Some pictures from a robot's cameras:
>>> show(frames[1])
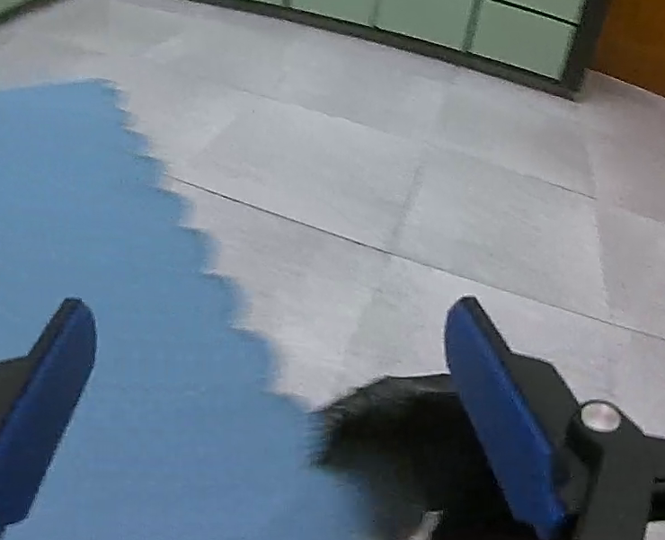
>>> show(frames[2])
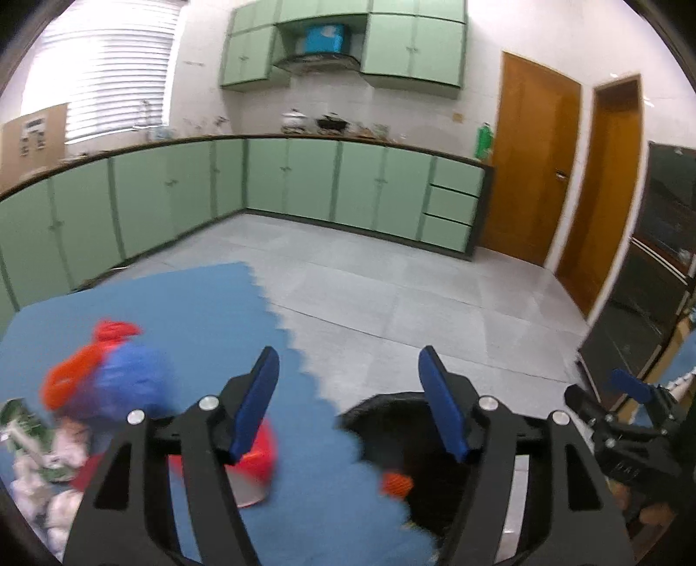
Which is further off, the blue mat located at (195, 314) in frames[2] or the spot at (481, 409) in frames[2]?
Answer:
the blue mat located at (195, 314) in frames[2]
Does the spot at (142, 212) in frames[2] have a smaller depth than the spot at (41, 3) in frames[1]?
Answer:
yes
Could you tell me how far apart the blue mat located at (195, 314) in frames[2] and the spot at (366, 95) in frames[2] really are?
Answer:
about 2.62 meters
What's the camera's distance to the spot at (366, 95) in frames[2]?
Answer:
about 2.10 meters
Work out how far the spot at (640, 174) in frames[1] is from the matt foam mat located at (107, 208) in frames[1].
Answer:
about 1.73 meters
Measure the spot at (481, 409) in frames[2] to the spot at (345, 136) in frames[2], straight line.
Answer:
about 2.37 meters
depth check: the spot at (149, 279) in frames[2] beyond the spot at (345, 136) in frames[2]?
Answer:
no
